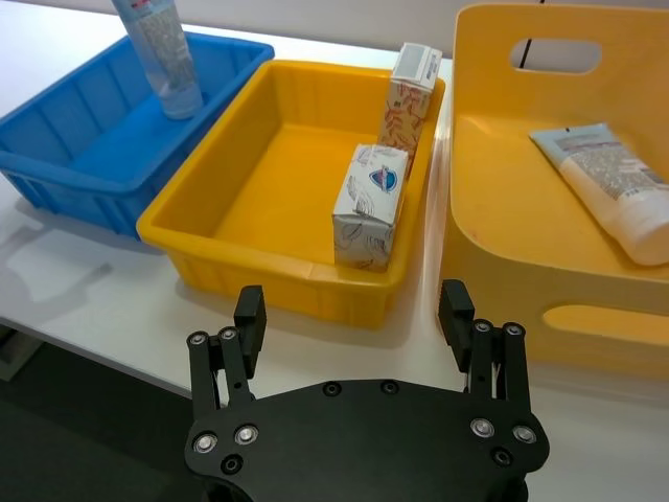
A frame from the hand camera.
Between the spot at 160,84 and the cartons at 369,208, the distance is 30.6 cm.
Between the spot at 226,341 and the spot at 645,49, the distance is 42.7 cm.
Between the spot at 511,218 and the spot at 32,434, the distance is 108.3 cm.
Between the spot at 459,340 and the spot at 145,230, the distance is 21.1 cm.
In terms of distance to the camera, between the spot at 32,434 and the cartons at 369,208 the larger belongs to the spot at 32,434.
From the lens, the spot at 160,84 is about 40.9 cm away.
Of the spot at 226,341 and the spot at 645,49, the one sitting further away is the spot at 645,49.
The range from the camera to the spot at 145,230 is 26.8 cm.
